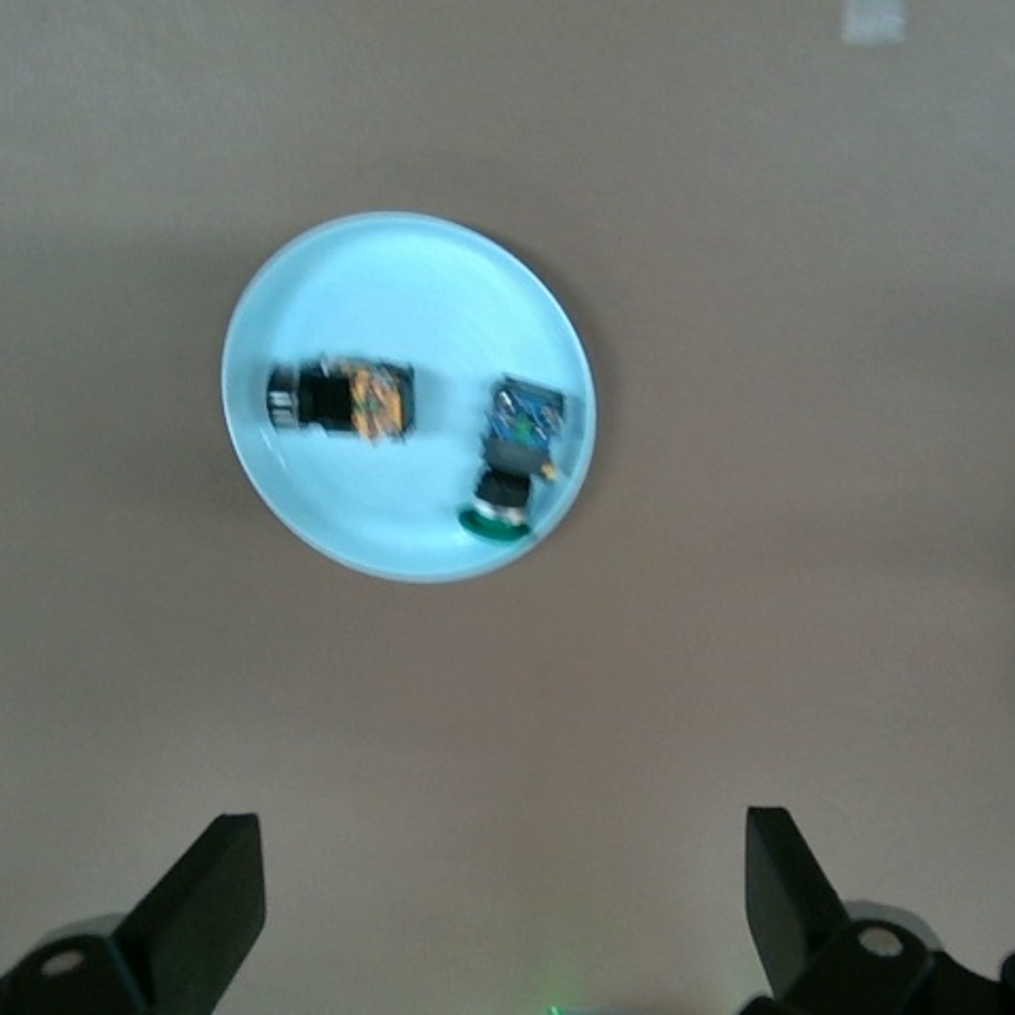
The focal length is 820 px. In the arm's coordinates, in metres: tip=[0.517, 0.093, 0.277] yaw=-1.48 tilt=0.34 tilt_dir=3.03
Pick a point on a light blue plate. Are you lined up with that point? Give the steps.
Light blue plate: pixel (396, 286)
Spot straight below the gripper: (575, 425)
Gap right in the image ≈ -0.086 m
Gap up in the image ≈ 0.066 m
Image right, in the arm's axes = (cos(yaw), sin(yaw)) = (cos(-1.48), sin(-1.48)) = (0.091, -0.996)
Image up, in the arm's axes = (-sin(yaw), cos(yaw)) = (0.996, 0.091)
Move = gap right * image right + gap up * image up = -0.086 * (0.091, -0.996) + 0.066 * (0.996, 0.091) = (0.058, 0.092) m
Goal = tip + move = (0.517, 0.093) + (0.058, 0.092) = (0.575, 0.185) m
Length of the move = sqrt(0.058^2 + 0.092^2) = 0.109 m
Lined up (within 0.02 m)? 0.109 >= 0.02, so no
